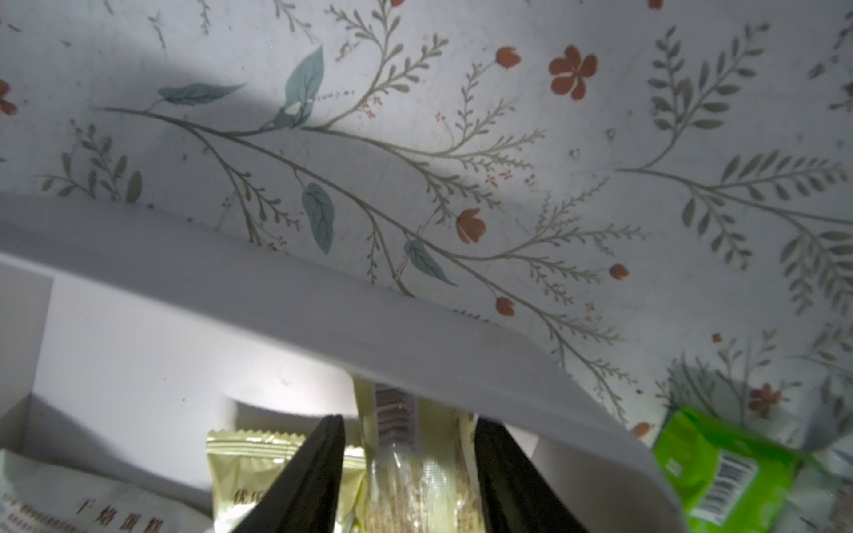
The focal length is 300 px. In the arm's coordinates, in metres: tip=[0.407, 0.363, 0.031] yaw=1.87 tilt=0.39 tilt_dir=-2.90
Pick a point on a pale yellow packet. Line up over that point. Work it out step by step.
Pale yellow packet: at (247, 456)
Spot straight below the gripper: (413, 395)
Offset right in the picture ~ -0.057 m
Offset up in the picture ~ -0.012 m
Picture right, in the arm's axes = (cos(yaw), sin(yaw)) = (cos(1.87), sin(1.87)) = (-0.295, 0.956)
Picture up, in the arm's axes = (-sin(yaw), cos(yaw)) = (-0.956, -0.295)
Move = offset right * picture right + offset up * picture up = -0.057 * (-0.295, 0.956) + (-0.012) * (-0.956, -0.295) = (0.028, -0.051) m
New position = tip + move = (0.407, 0.363) + (0.028, -0.051) = (0.435, 0.312) m
Length of the move = sqrt(0.028**2 + (-0.051)**2) = 0.058 m
Already lined up (within 0.02 m)? 0.058 >= 0.02, so no
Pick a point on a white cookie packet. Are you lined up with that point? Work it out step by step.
White cookie packet: at (57, 507)
Spot straight below the gripper: (413, 395)
Offset right in the picture ~ -0.117 m
Offset up in the picture ~ -0.027 m
Picture right, in the arm's axes = (cos(yaw), sin(yaw)) = (cos(1.87), sin(1.87)) = (-0.295, 0.956)
Picture up, in the arm's axes = (-sin(yaw), cos(yaw)) = (-0.956, -0.295)
Move = offset right * picture right + offset up * picture up = -0.117 * (-0.295, 0.956) + (-0.027) * (-0.956, -0.295) = (0.060, -0.104) m
New position = tip + move = (0.407, 0.363) + (0.060, -0.104) = (0.467, 0.259) m
Length of the move = sqrt(0.060**2 + (-0.104)**2) = 0.120 m
Lined up (within 0.02 m)? 0.120 >= 0.02, so no
